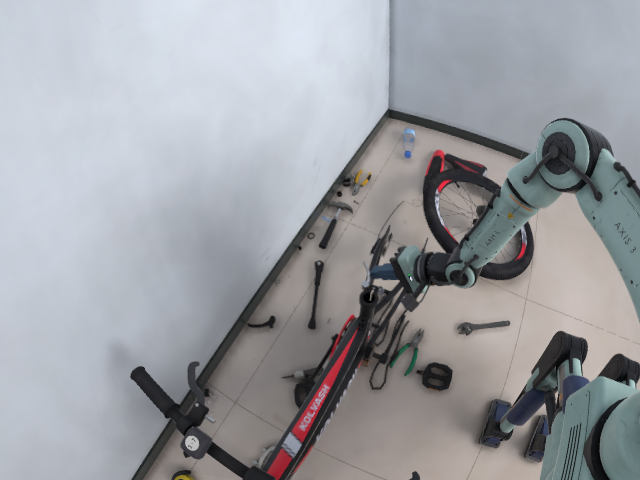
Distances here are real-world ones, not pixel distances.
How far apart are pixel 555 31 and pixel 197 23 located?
4.487 feet

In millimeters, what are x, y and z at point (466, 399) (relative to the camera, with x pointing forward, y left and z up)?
(843, -475, -517)

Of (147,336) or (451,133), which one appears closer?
(147,336)

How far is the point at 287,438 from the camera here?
0.490 metres

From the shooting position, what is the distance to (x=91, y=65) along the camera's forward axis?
0.339 m

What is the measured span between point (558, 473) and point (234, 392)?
946mm

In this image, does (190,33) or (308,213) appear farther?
(308,213)

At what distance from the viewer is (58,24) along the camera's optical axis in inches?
10.06

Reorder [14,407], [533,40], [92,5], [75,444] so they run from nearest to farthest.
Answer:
[92,5] → [14,407] → [75,444] → [533,40]

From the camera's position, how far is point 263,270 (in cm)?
108.8

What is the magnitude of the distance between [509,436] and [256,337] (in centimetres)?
90.3

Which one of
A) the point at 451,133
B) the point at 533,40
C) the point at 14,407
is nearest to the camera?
the point at 14,407

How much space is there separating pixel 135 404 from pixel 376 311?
2.325 feet

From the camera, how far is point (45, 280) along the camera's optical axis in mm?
388

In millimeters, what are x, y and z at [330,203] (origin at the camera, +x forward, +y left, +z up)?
(1340, -45, 158)

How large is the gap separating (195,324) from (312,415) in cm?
47.1

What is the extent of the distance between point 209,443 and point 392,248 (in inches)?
38.56

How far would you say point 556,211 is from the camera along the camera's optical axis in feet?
3.977

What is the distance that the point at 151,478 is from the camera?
29.79 inches

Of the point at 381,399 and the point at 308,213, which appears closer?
the point at 381,399

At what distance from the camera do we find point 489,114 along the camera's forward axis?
135.5 cm

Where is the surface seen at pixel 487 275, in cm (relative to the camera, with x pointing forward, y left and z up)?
(97.8, -58.5, -12.4)

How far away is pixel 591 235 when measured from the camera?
43.67 inches
